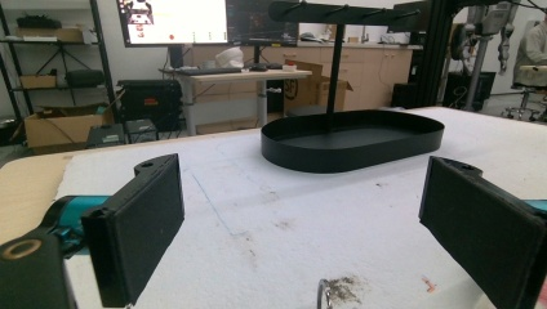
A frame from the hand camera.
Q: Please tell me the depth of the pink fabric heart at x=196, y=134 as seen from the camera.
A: I can't spot any pink fabric heart.
